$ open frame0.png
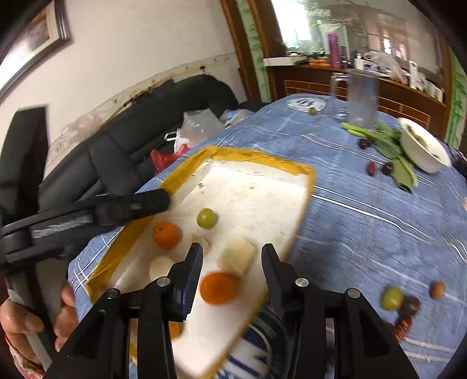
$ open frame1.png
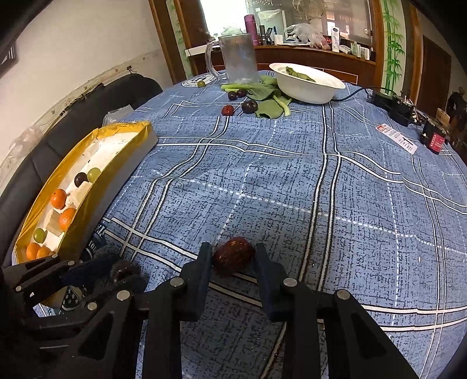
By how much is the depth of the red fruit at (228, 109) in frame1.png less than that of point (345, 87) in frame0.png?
0.422 metres
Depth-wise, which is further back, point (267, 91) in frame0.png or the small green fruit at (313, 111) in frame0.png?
Point (267, 91) in frame0.png
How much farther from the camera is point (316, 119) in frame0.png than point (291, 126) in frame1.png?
0.168 metres
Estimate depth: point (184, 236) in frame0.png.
0.239 metres
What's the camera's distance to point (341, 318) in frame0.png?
0.055 metres
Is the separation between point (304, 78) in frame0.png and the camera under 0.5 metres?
No
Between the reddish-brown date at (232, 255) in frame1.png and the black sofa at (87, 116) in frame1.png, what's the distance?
1.214 metres
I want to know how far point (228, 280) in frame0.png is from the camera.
0.160 metres
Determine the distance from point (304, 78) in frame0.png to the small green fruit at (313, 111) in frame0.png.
0.735 metres
